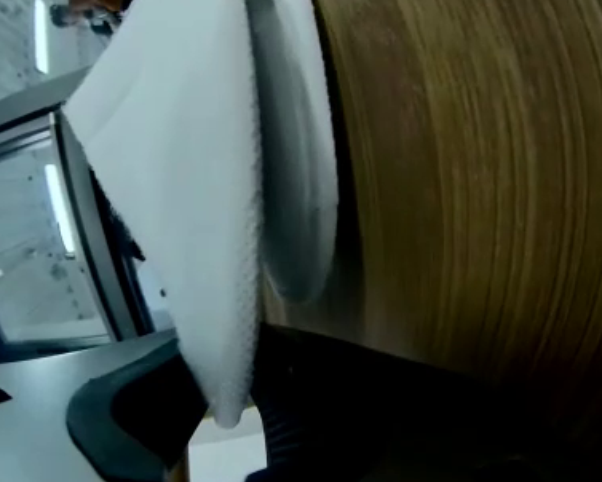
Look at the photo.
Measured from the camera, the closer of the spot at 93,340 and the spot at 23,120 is the spot at 23,120.
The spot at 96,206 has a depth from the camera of 482 mm.
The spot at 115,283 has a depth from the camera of 555 mm.
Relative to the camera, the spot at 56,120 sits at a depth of 365 mm.
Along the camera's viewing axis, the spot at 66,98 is 344 mm out.
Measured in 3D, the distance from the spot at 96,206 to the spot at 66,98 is 305 mm.
